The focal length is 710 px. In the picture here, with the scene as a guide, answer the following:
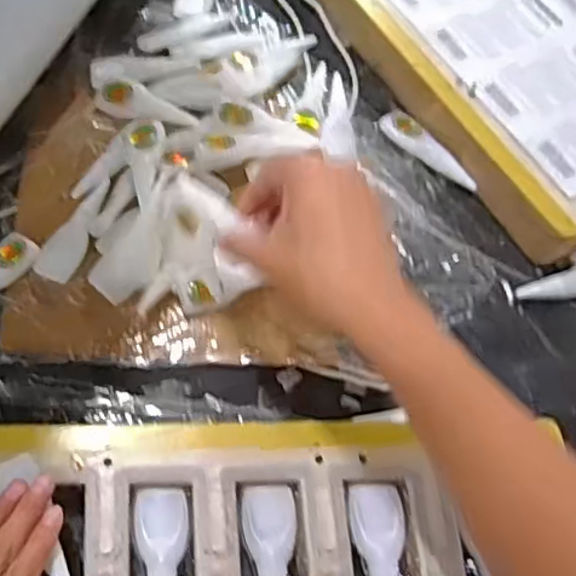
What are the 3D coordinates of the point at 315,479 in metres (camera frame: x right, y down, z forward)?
(0.014, 0.112, 0.413)

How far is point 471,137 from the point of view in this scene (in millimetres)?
567

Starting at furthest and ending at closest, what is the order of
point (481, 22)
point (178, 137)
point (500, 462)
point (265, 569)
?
point (481, 22) → point (178, 137) → point (265, 569) → point (500, 462)

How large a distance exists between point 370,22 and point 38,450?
431mm

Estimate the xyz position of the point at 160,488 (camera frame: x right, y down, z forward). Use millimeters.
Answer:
(-75, 117, 399)

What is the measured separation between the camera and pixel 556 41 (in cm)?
61.4

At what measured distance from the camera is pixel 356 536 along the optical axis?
407 millimetres

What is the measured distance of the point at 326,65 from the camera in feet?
1.998

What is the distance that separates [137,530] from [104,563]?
0.026 metres

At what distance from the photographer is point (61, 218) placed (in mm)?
501

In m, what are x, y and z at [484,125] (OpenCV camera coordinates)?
(0.137, -0.115, 0.565)

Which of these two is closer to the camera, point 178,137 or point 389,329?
point 389,329

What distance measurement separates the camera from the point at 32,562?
1.122 ft

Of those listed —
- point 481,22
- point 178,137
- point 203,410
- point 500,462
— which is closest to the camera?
point 500,462

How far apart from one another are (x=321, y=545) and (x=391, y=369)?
115 millimetres

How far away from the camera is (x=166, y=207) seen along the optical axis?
0.436 metres

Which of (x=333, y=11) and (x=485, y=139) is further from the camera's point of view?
(x=333, y=11)

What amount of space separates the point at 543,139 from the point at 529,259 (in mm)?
86

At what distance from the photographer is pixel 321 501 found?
0.408 meters

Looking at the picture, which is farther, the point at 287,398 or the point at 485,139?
the point at 485,139

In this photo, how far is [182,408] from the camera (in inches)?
17.88

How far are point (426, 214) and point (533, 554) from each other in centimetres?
29.2
